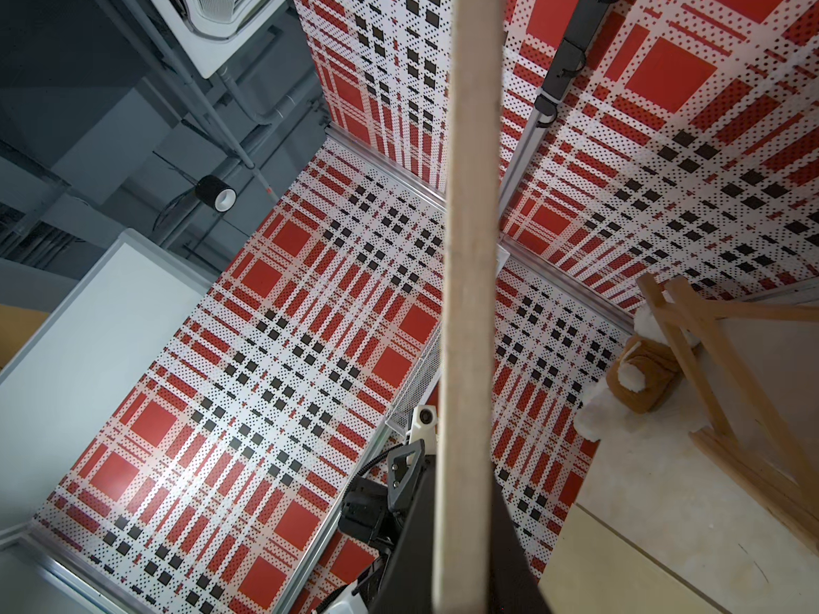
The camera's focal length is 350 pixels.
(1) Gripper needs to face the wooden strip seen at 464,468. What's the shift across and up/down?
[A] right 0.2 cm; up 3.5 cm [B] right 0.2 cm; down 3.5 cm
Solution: [A]
